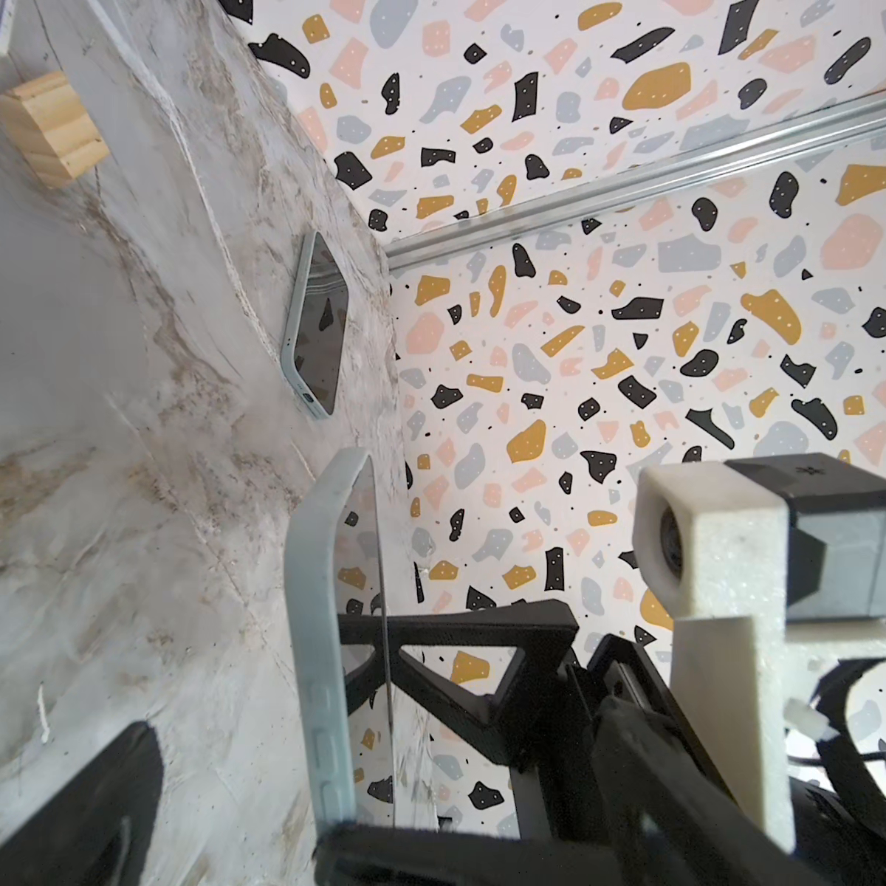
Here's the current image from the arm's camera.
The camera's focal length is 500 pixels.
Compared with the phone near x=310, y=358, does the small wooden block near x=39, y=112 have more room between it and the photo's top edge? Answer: no
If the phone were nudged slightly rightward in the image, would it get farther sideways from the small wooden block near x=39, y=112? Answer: yes
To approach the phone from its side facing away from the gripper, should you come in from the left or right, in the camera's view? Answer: left
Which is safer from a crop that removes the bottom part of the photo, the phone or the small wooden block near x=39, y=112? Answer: the small wooden block
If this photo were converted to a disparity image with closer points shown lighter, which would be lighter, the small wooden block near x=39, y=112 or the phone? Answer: the small wooden block
